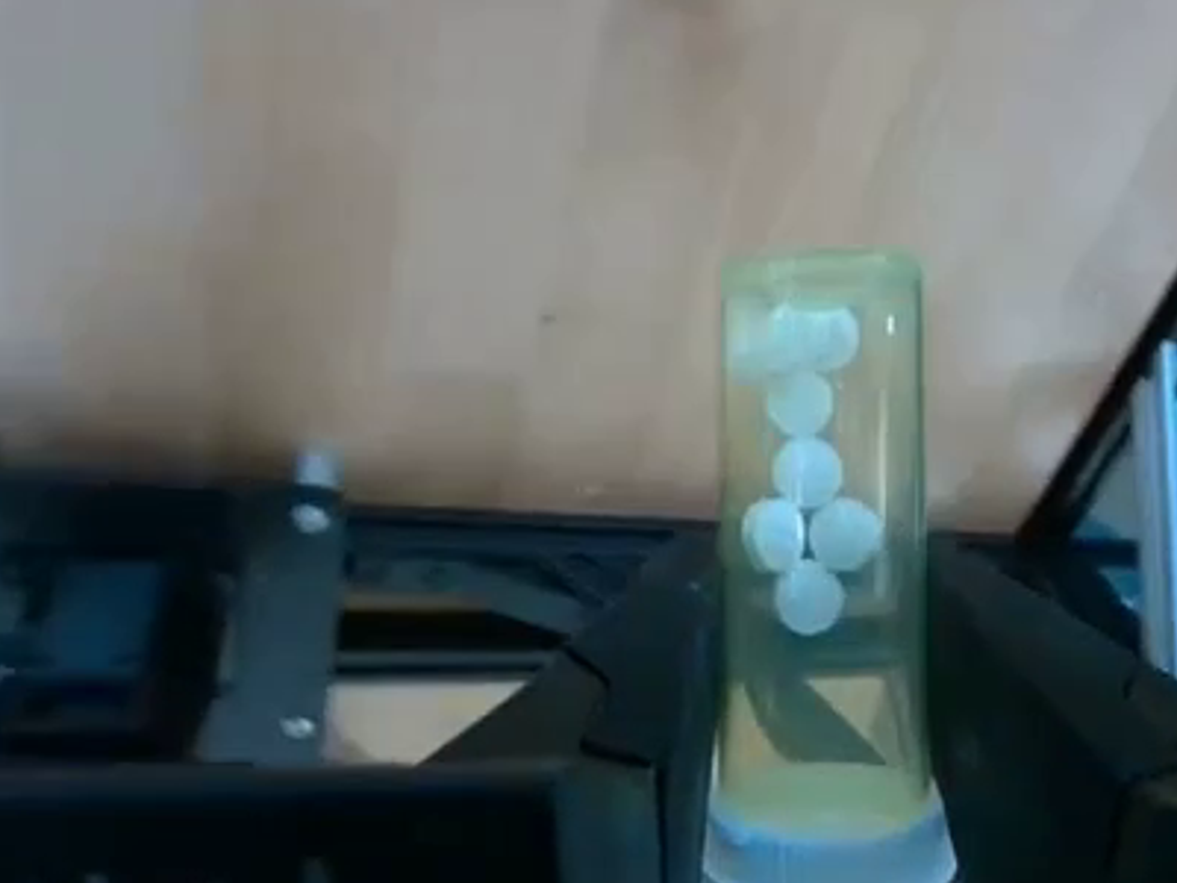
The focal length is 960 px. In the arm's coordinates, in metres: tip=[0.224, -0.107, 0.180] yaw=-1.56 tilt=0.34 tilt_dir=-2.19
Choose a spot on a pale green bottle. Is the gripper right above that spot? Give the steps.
Pale green bottle: pixel (810, 575)
Where the gripper would land: (817, 573)
Gap right in the picture ≈ -0.004 m
Gap up in the picture ≈ 0.006 m
Picture right, in the arm's axes = (cos(yaw), sin(yaw)) = (cos(-1.56), sin(-1.56)) = (0.011, -1.000)
Picture up, in the arm's axes = (-sin(yaw), cos(yaw)) = (1.000, 0.011)
Move = gap right · picture right + gap up · picture up = -0.004 · (0.011, -1.000) + 0.006 · (1.000, 0.011) = (0.006, 0.004) m
New position = tip + move = (0.224, -0.107) + (0.006, 0.004) = (0.230, -0.103) m
Distance to move = √(0.006² + 0.004²) = 0.007 m
Lined up (within 0.02 m)? 0.007 < 0.02, so yes
